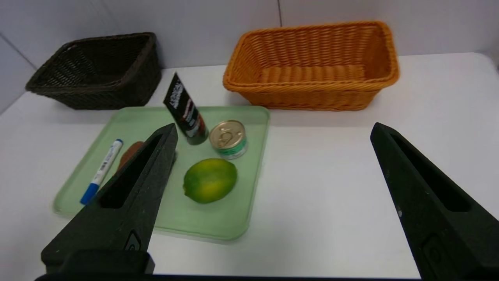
Distance of the orange weave from the lens (inches)? No need to be exact. Digits only. 22
1.7 inches wide hole, the fruit at pixel 210,178 pass or not
(yes/no) no
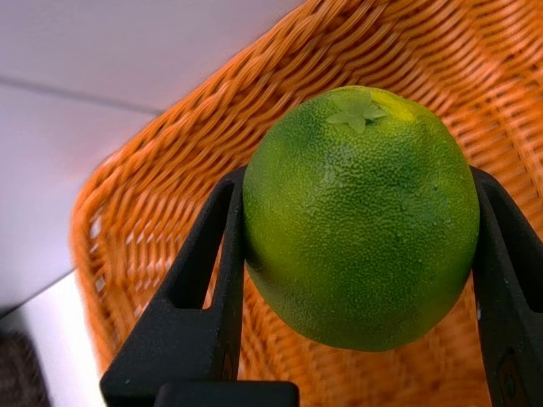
Distance of the fruit from the lens (inches)? No need to be exact. Digits only. 4
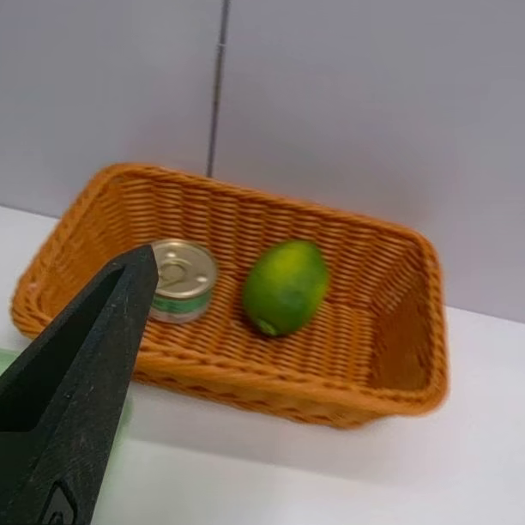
Distance of the green lime from the lens (inches)? No need to be exact. Digits only. 17
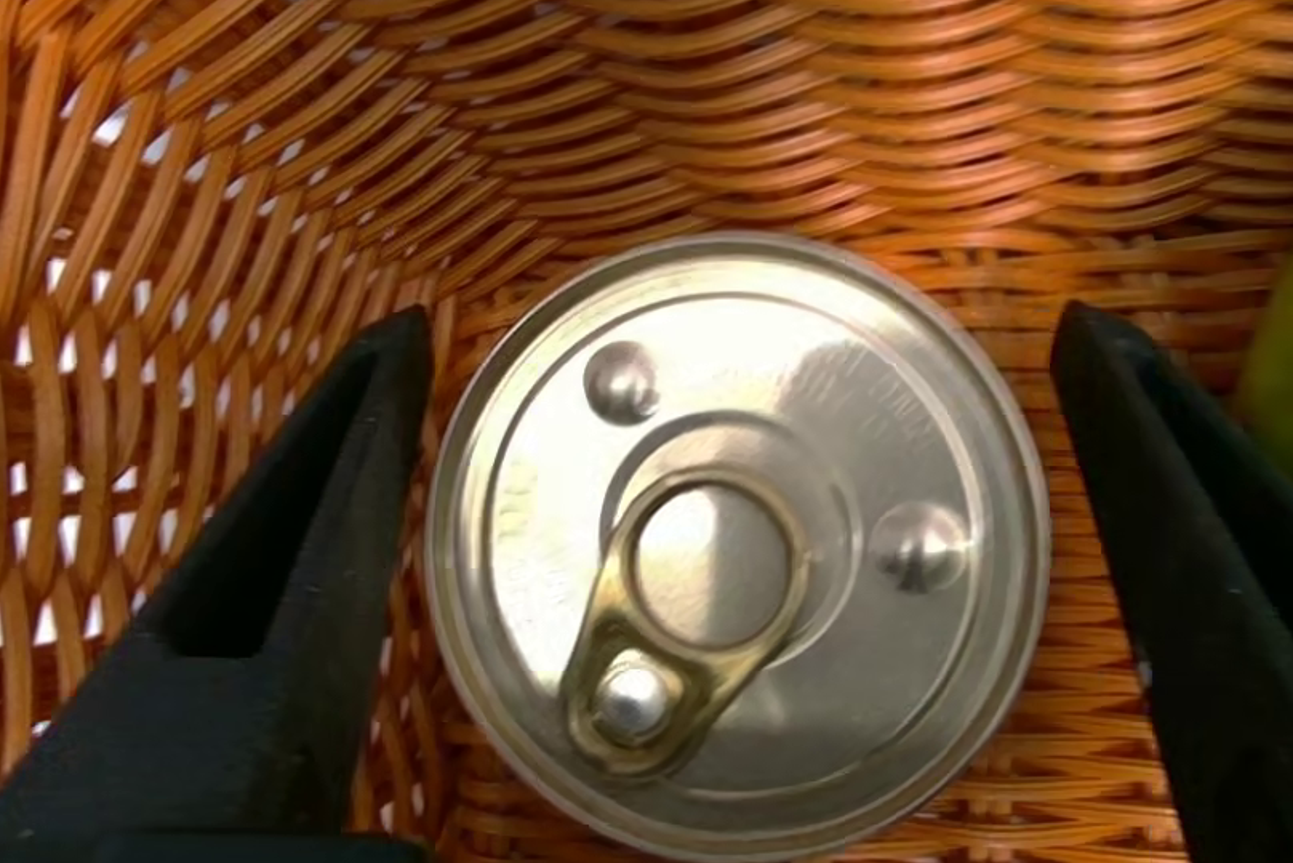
Distance of the orange basket from the lens (inches)? No need to be exact. Digits only. 5
